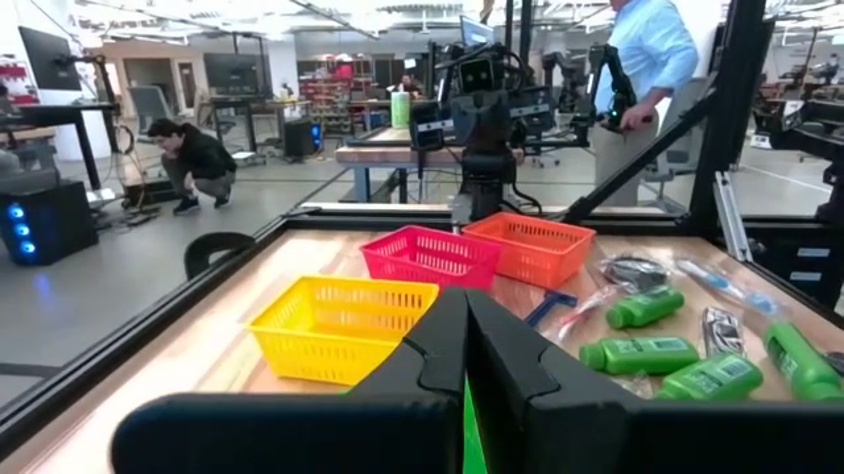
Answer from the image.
Relative to the gripper's fingertips, the yellow basket at <335, 324> is positioned 10.6 cm left, 18.2 cm down and 29.8 cm forward.
